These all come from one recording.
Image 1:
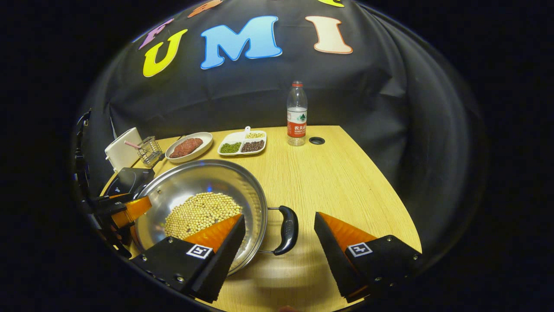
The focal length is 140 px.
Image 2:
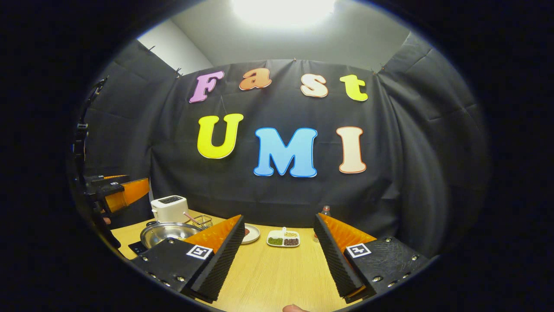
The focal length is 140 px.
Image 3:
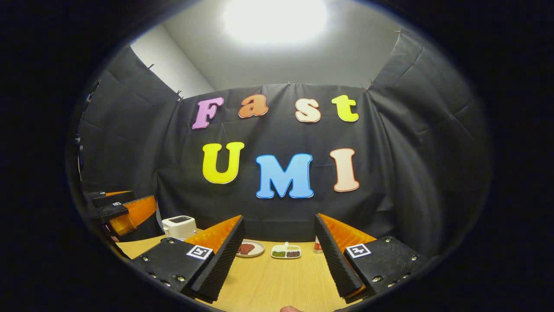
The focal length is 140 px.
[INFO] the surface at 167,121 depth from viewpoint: 99.8 cm
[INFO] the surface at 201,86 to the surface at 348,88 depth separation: 114.2 cm
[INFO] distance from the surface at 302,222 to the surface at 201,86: 293.0 cm
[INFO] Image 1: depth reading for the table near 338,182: 29.1 cm
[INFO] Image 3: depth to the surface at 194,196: 85.6 cm
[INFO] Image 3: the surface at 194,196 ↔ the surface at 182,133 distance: 61.6 cm
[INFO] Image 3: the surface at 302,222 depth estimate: 75.6 cm
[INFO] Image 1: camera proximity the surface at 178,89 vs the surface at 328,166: the surface at 328,166
